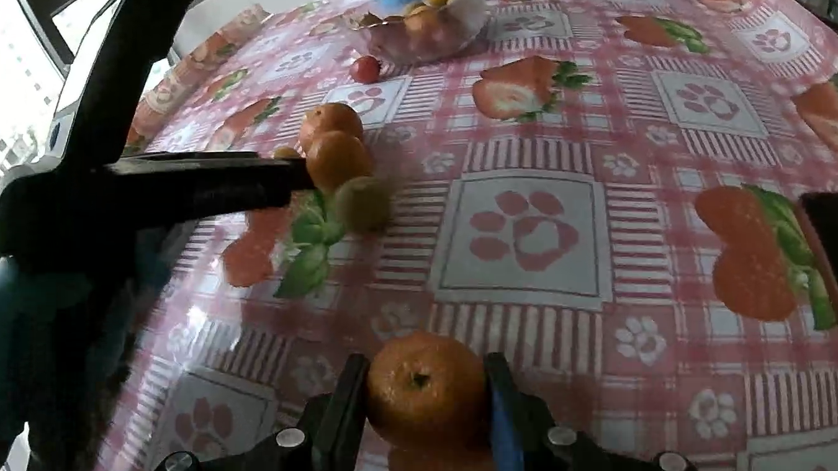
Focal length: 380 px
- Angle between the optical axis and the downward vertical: 42°
